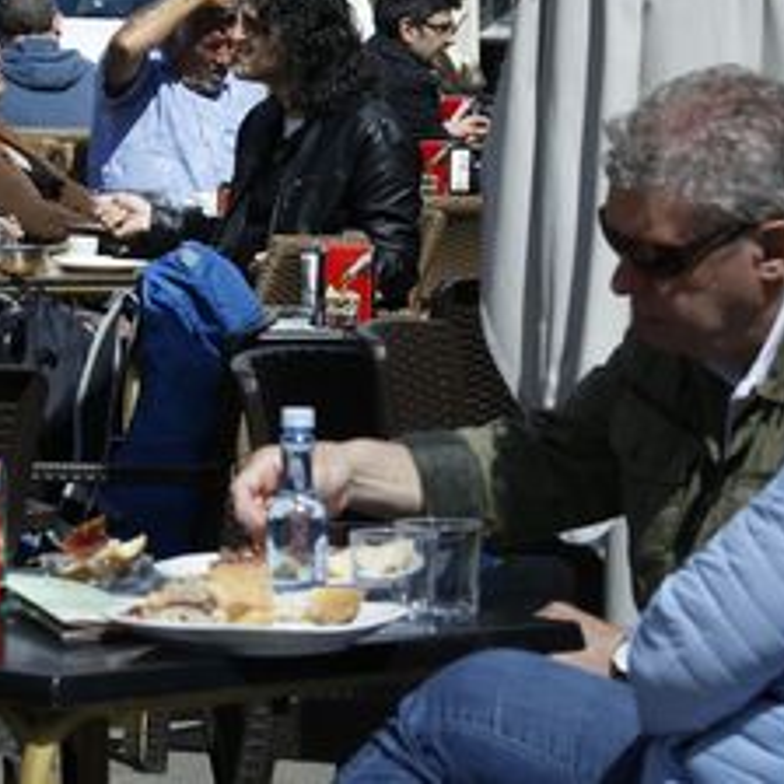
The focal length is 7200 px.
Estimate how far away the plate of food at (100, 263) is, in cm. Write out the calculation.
Edge pixels: (54, 262), (145, 265)
Real size ≈ 22.7 cm
Apparent size = √((145 - 54)² + (265 - 262)²) = 91 px
Depth = focal length · real size / apparent size = 7200 · 22.7 / 91 = 1796.0 cm
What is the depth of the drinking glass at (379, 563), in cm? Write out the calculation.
Edge pixels: (383, 525), (383, 600)
Real size ≈ 9.0 cm
Apparent size = 600 - 525 = 75 px
Depth = focal length · real size / apparent size = 7200 · 9.0 / 75 = 864.0 cm
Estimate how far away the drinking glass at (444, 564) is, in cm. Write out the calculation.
Edge pixels: (438, 518), (438, 624)
Real size ≈ 12.5 cm
Apparent size = 624 - 518 = 106 px
Depth = focal length · real size / apparent size = 7200 · 12.5 / 106 = 849.1 cm
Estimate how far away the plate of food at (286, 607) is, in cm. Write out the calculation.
Edge pixels: (158, 567), (407, 611)
Real size ≈ 28.3 cm
Apparent size = √((407 - 158)² + (611 - 567)²) = 253 px
Depth = focal length · real size / apparent size = 7200 · 28.3 / 253 = 805.4 cm
